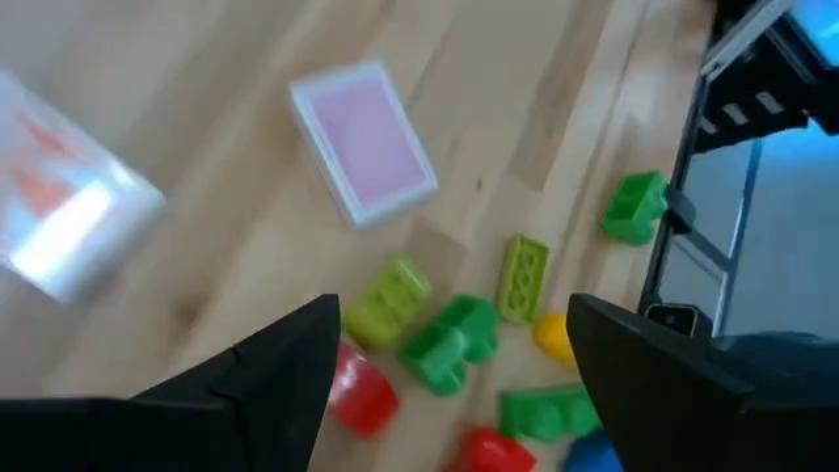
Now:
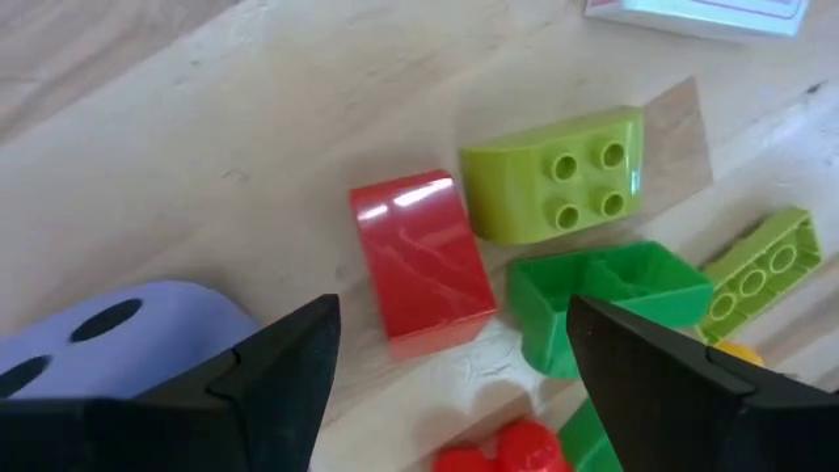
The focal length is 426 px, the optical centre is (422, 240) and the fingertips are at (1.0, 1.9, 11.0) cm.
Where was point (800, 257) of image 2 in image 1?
[539, 252]
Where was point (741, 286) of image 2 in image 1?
[521, 284]
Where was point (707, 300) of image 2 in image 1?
[495, 307]
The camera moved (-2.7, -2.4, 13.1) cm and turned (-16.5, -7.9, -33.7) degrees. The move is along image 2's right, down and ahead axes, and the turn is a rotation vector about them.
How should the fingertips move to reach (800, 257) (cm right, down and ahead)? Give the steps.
In image 1: (539, 252)
Lens distortion: small
Without the rotation = (539, 252) rotated by (16.5, 7.9, 33.7) degrees = (611, 217)
Parallax in x = 611 − 800 = -189 px
Pixels from centre = 611 − 422 = 189 px
Depth = (focal length × move right − pixels from centre × move ahead) / parallax = (426 × (-2.7) − 189 × 13.1) / (-189) = (-1150.2 − 2475.9) / (-189) = -3626.1 / (-189) = 19.2 cm
Right of the camera ≈ 17.3 cm
Down from the camera ≈ 0.8 cm
Offset = (right, down, depth) − fingertips = (17.3, 0.8, 19.2) − (1.0, 1.9, 11.0) = (16.3, -1.1, 8.2) cm
If I closed now, would that point be between the fingertips? no
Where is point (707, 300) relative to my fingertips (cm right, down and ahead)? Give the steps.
In image 1: (495, 307)
Lens distortion: small
Without the rotation = (495, 307) rotated by (16.5, 7.9, 33.7) degrees = (537, 237)
Parallax in x = 537 − 707 = -170 px
Pixels from centre = 537 − 422 = 115 px
Depth = (focal length × move right − pixels from centre × move ahead) / parallax = (426 × (-2.7) − 115 × 13.1) / (-170) = (-1150.2 − 1506.5) / (-170) = -2656.7 / (-170) = 15.6 cm
Right of the camera ≈ 10.6 cm
Down from the camera ≈ 2.3 cm
Offset = (right, down, depth) − fingertips = (10.6, 2.3, 15.6) − (1.0, 1.9, 11.0) = (9.6, 0.4, 4.6) cm
If I closed now, would that point be between the fingertips? no
